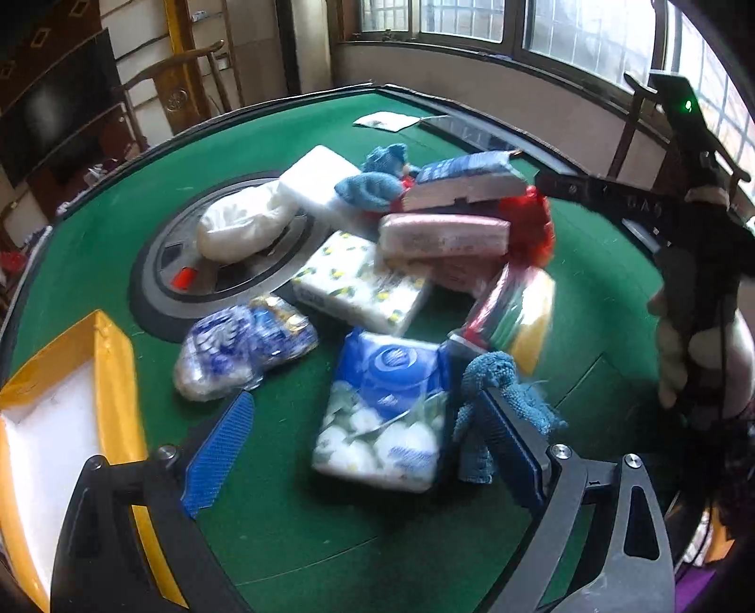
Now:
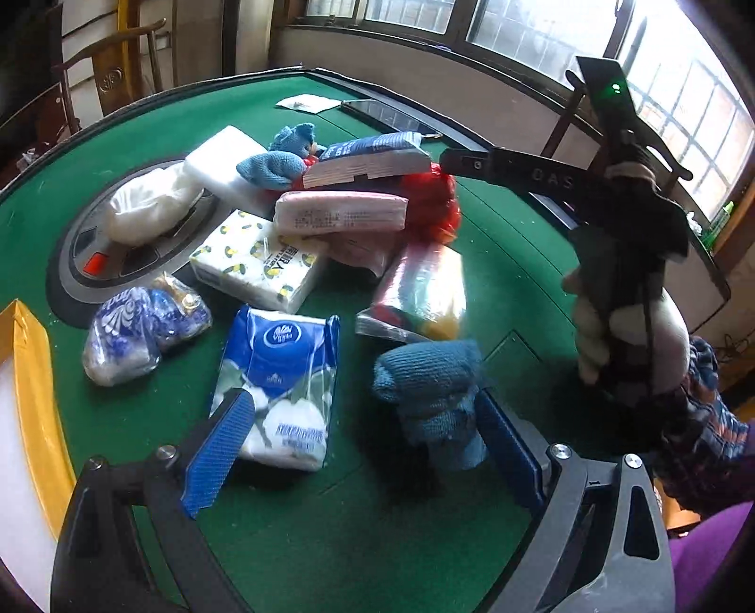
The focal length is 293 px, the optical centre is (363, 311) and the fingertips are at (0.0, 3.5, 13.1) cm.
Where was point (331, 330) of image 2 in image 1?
[443, 355]
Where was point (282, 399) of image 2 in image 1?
[396, 422]
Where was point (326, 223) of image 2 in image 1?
[433, 248]
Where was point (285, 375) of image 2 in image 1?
[399, 398]
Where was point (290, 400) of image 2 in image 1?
[405, 422]
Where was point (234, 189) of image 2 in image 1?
[332, 209]
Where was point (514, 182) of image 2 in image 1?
[608, 207]
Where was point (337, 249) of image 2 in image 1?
[442, 273]
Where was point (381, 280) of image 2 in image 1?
[476, 303]
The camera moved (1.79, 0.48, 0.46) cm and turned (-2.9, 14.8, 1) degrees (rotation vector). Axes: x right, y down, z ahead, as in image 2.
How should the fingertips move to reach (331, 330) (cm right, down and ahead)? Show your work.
Match in image 1: (443, 355)
Lens distortion: too large to triangulate
Depth by eye ≈ 13.6 cm
Right of the camera = (x - centre x) · depth / focal length = (331 - 363) · 13.6 / 293 = -1.5 cm
Down from the camera = (y - centre y) · depth / focal length = (330 - 311) · 13.6 / 293 = 0.9 cm
Offset = (right, down, depth) - fingertips = (-1.5, 0.9, 13.6) - (0.0, 3.5, 13.1) = (-1.5, -2.6, 0.5) cm
Would closing now pinch that exact spot? no
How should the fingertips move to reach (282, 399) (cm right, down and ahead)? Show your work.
Match in image 1: (396, 422)
Lens distortion: too large to triangulate
Depth by eye ≈ 11.6 cm
Right of the camera ≈ -3.4 cm
Down from the camera ≈ 3.7 cm
Offset = (right, down, depth) - fingertips = (-3.4, 3.7, 11.6) - (0.0, 3.5, 13.1) = (-3.4, 0.2, -1.5) cm
Would closing now pinch that exact spot? maybe
